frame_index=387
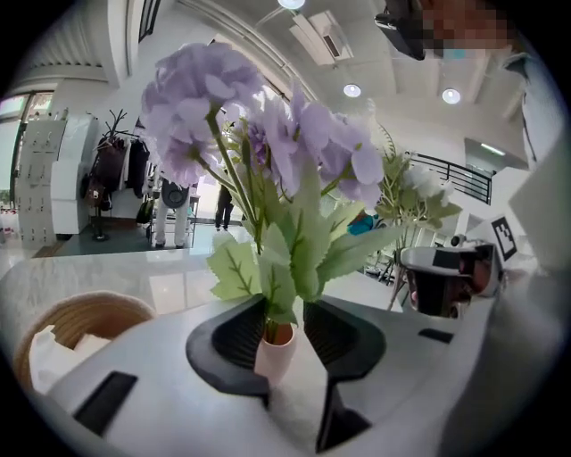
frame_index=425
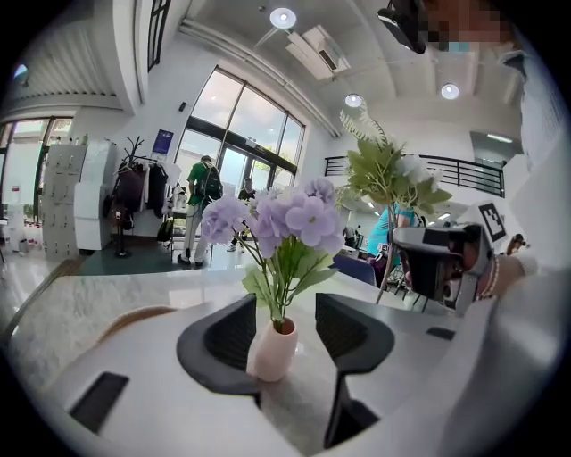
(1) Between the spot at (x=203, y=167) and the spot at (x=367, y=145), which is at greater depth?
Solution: the spot at (x=203, y=167)
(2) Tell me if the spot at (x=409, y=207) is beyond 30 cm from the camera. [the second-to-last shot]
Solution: nope
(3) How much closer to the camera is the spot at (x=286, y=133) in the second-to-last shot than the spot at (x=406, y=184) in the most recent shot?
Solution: 7.9 cm
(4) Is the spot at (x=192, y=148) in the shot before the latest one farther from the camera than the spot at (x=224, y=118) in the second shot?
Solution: nope
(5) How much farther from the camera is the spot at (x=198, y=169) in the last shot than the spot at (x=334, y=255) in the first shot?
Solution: 146.1 cm
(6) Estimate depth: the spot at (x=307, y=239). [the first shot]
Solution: ~7.9 cm
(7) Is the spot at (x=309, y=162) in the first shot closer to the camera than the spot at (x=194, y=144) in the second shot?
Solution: yep
